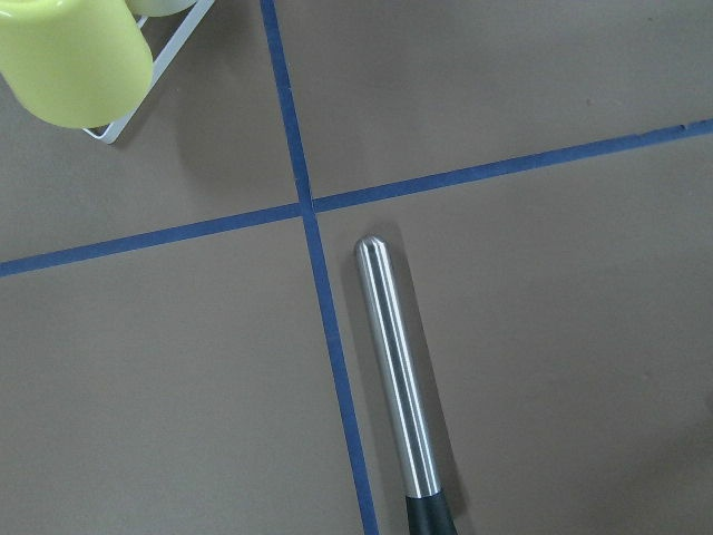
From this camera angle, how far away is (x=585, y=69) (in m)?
0.36

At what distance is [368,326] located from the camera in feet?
1.18

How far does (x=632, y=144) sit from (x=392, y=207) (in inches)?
6.69

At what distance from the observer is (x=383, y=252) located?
34.9cm

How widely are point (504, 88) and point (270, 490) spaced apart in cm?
32.2

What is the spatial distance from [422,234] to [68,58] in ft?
0.75

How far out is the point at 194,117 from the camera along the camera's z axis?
364mm

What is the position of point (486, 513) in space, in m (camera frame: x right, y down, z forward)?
(0.088, 0.166, 0.354)

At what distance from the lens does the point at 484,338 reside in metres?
0.36

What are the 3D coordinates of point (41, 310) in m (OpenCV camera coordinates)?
(-0.222, 0.028, 0.364)

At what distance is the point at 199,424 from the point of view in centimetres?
36.0

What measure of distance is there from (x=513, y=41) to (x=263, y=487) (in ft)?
1.16

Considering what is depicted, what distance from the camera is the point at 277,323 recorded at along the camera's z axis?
0.36m

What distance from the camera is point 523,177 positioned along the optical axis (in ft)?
1.17

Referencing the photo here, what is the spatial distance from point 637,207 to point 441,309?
0.495 ft

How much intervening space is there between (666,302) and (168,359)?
1.131 feet

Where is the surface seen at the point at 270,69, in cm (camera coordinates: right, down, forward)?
(-6.1, -14.1, 36.3)

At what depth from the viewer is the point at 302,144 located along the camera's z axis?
36.2cm
